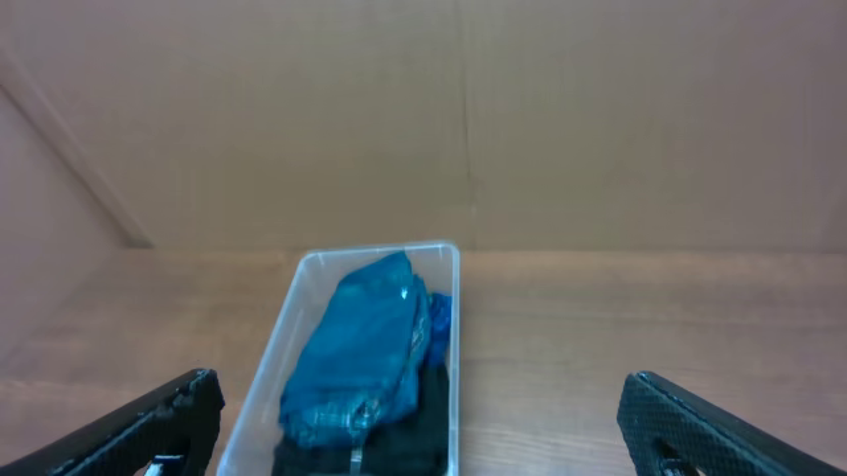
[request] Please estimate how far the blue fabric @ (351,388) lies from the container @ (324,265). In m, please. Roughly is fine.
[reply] It's about 0.29 meters.
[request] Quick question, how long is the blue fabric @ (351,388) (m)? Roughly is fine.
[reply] I'd guess 0.29 meters.
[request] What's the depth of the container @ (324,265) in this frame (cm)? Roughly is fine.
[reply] Estimated at 77 centimeters.
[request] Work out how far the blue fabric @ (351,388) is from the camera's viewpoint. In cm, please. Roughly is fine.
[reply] Somewhere near 53 centimeters.
